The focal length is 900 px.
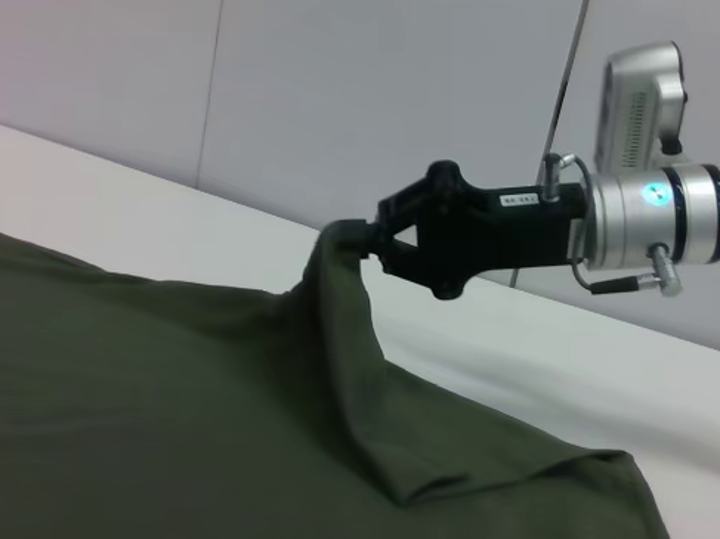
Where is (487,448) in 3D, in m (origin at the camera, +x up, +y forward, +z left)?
(-0.101, 0.509, -0.072)

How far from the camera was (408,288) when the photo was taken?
796 millimetres

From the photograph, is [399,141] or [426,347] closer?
[426,347]

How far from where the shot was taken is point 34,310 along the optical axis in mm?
585

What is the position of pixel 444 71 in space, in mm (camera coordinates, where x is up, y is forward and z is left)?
(189, 862, -80)

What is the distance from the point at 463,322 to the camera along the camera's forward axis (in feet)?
2.416

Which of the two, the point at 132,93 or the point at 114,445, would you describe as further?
the point at 132,93

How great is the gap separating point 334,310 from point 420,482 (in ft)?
0.421

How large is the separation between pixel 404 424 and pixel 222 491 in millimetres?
135

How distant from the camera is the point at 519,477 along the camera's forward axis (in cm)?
48.4

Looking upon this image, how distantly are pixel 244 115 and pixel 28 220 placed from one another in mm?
281

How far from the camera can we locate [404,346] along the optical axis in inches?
25.86

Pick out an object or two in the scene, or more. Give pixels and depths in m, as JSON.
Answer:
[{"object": "shirt", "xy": [107, 430], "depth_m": 0.454}]

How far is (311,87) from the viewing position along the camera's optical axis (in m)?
0.924

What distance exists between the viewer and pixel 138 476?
421 mm

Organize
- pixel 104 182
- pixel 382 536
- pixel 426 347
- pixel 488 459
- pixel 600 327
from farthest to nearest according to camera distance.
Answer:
pixel 104 182
pixel 600 327
pixel 426 347
pixel 488 459
pixel 382 536

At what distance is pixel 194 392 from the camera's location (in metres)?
0.516

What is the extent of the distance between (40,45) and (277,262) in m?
0.467
